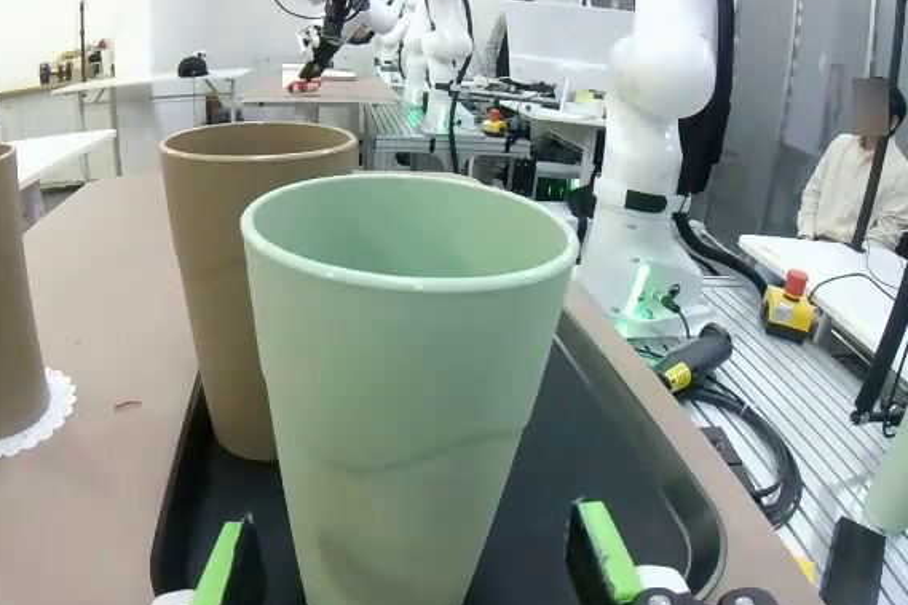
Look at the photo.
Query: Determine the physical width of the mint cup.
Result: Approx. 7.2 cm
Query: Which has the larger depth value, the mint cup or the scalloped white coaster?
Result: The scalloped white coaster
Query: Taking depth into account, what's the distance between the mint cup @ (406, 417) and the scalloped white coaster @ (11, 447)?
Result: Approx. 27.1 cm
